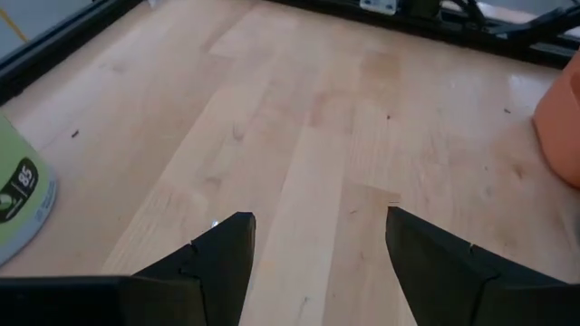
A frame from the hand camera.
farther from lens, the surface at (53,86) or the surface at (303,286): the surface at (53,86)
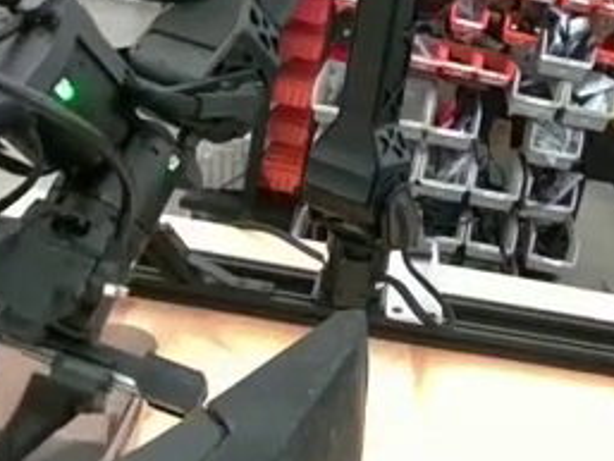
farther from lens, the surface at (526,259) or the surface at (533,419): the surface at (526,259)
